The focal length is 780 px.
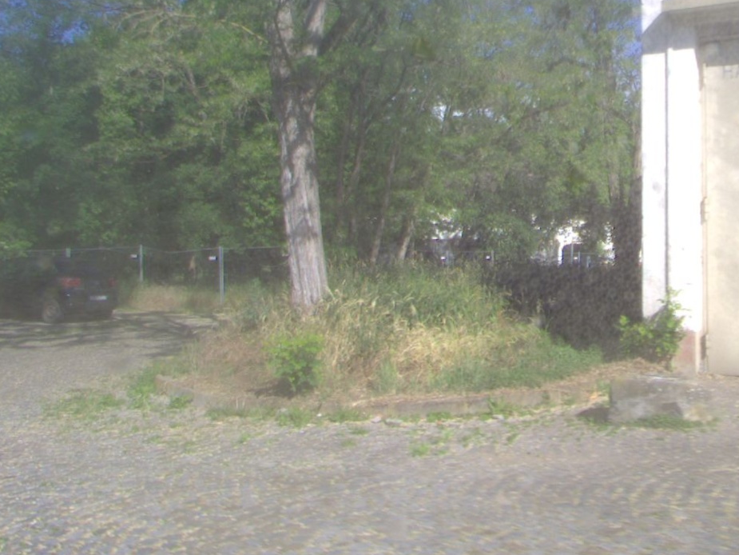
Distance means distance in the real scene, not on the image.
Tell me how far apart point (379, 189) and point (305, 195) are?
92.1 feet

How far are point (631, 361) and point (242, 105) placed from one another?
18.1 m

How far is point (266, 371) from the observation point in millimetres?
9224

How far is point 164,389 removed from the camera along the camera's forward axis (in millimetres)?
9874

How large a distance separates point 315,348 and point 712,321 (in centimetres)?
422

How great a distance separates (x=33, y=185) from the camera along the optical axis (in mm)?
41589

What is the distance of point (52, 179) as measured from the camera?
41.5m

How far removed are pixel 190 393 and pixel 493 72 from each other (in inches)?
212

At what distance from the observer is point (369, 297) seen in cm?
961

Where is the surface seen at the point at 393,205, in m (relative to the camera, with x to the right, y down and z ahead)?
(1.11, -3.03, 34.28)

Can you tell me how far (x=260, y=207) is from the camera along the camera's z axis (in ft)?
95.6

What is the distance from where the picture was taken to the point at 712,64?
7.99 m

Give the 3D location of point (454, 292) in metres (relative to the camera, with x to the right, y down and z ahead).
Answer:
(1.18, 0.19, 10.68)

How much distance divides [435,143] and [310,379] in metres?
20.4

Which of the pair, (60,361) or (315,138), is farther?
(60,361)

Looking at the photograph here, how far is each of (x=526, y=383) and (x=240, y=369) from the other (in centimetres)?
367

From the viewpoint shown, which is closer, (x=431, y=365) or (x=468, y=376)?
(x=468, y=376)

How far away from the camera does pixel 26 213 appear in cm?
4301

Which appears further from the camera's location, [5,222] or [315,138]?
[5,222]

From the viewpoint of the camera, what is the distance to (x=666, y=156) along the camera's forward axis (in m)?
8.18

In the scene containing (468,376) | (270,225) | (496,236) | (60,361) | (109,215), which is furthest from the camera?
(109,215)

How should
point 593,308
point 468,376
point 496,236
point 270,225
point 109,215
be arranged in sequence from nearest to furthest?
point 468,376, point 593,308, point 270,225, point 496,236, point 109,215

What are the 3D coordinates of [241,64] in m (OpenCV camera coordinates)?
(-1.52, -2.52, 9.97)
